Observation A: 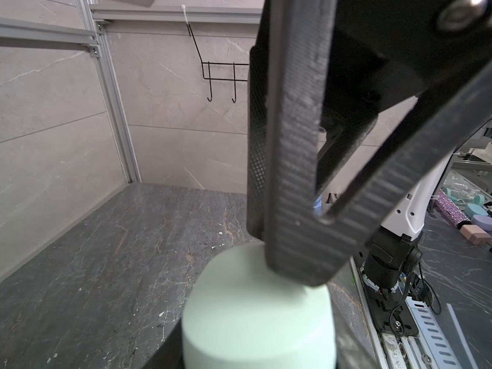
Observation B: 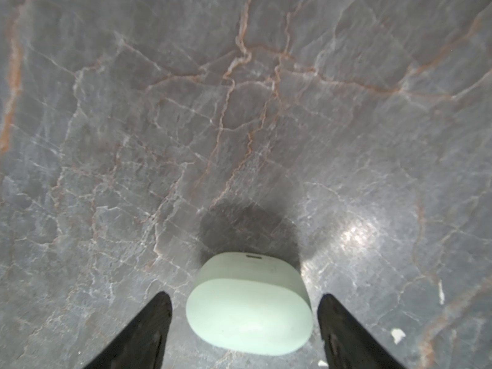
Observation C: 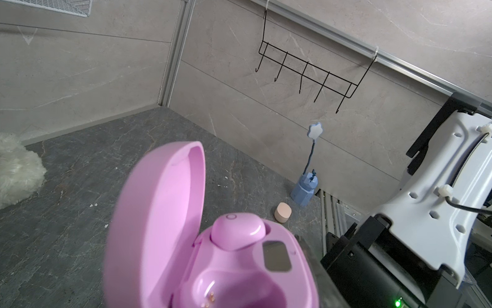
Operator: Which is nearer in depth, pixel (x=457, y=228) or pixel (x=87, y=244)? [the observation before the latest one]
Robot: pixel (x=457, y=228)
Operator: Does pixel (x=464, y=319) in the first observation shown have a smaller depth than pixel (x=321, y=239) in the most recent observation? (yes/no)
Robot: Yes
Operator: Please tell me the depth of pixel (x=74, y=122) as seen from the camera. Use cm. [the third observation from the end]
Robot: 59.7
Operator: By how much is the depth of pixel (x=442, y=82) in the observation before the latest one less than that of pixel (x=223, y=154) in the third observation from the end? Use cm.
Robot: 64.3
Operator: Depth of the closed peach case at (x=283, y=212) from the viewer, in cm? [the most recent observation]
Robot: 59.3
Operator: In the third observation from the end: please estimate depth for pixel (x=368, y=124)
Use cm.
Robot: 9.6
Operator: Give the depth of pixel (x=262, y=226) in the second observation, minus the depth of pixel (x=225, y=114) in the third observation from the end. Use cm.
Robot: -54.5
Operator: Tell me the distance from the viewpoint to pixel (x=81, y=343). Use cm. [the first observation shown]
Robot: 36.2
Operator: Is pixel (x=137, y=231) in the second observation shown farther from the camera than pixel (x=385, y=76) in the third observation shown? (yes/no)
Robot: No
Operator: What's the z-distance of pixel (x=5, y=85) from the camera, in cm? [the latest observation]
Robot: 39.8
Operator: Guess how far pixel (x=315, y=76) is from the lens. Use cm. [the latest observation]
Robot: 68.8
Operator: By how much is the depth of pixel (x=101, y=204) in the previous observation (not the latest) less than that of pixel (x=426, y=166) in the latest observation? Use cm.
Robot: 8.4
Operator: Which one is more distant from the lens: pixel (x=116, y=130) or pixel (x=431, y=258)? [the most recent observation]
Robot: pixel (x=116, y=130)
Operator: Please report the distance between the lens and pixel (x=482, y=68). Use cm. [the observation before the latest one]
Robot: 8.2
